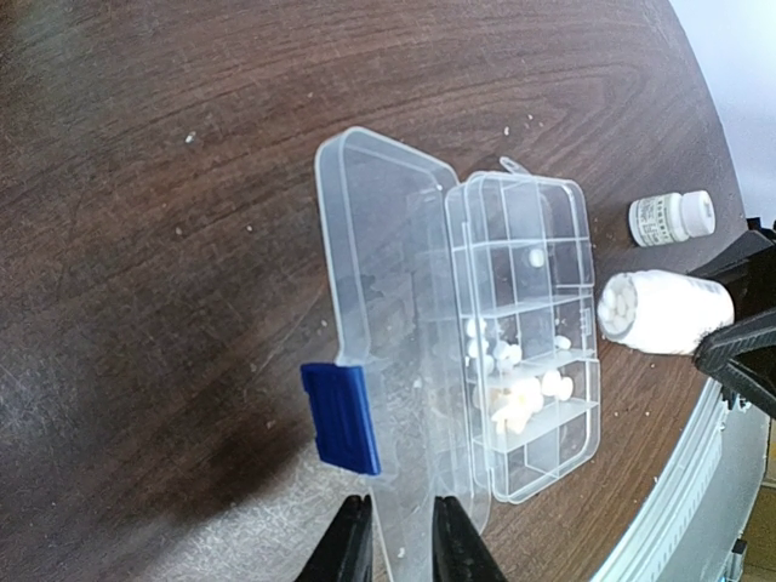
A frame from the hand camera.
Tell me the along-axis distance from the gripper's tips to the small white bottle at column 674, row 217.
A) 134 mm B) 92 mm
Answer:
A)
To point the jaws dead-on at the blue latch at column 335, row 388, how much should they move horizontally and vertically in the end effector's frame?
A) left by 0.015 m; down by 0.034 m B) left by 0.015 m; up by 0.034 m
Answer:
B)
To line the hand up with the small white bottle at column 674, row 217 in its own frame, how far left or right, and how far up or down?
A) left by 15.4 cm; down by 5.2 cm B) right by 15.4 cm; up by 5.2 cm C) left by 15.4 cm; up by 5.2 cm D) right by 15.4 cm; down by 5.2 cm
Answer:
B)
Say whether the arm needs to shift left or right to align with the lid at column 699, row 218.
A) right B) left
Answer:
A)
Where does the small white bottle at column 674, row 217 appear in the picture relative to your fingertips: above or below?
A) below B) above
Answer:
B)
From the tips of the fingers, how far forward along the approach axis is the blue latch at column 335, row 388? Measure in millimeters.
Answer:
8 mm
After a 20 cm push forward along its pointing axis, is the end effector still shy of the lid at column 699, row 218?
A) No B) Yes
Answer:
A)
